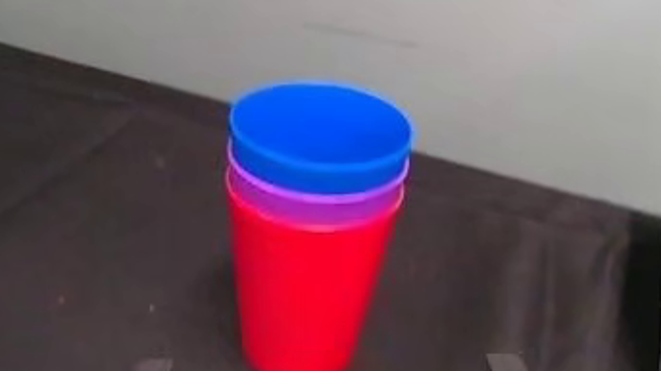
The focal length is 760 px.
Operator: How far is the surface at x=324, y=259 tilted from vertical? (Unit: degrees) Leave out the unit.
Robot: 7
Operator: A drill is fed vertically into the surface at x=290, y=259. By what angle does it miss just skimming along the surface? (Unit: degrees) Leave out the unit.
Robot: 8
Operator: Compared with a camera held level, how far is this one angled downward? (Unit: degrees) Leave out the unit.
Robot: 31
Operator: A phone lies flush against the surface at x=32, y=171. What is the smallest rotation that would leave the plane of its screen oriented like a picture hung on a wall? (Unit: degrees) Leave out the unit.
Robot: 90
